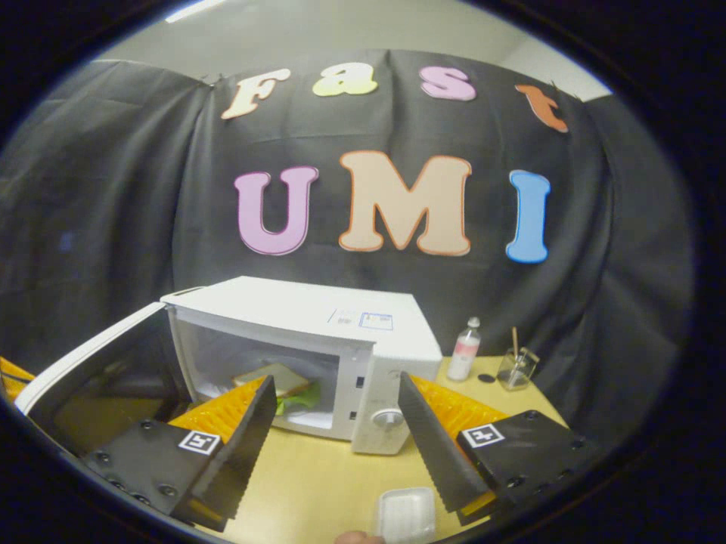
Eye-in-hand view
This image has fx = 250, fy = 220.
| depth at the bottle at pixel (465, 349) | 21.4 in |
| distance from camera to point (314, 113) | 24.4 in |
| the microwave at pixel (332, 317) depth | 13.4 in |
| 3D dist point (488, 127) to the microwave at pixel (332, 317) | 31.5 in |
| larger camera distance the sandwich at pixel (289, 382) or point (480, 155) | point (480, 155) |
